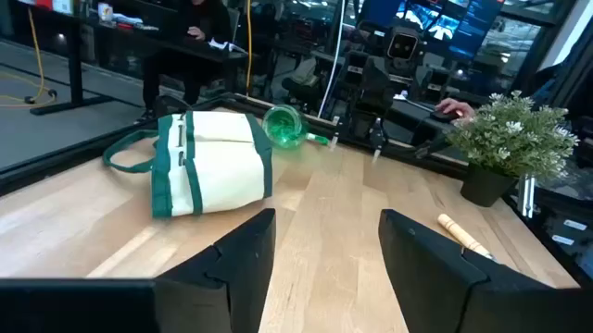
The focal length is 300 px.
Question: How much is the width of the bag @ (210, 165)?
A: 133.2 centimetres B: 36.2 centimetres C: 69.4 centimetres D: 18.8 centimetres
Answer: D

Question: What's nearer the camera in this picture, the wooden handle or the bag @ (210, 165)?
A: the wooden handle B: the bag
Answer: B

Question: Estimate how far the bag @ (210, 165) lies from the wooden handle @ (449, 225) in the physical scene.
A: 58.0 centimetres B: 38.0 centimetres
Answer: B

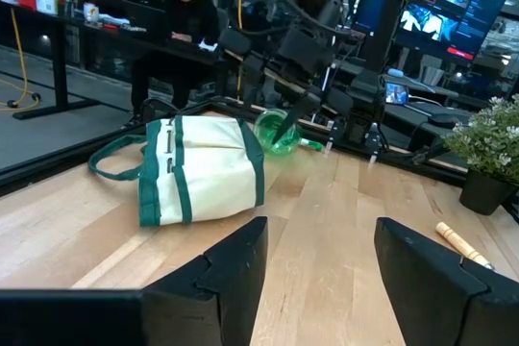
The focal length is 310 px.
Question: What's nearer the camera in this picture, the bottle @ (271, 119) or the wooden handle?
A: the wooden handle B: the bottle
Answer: A

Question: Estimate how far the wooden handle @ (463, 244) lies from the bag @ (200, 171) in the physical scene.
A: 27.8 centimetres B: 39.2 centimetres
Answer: B

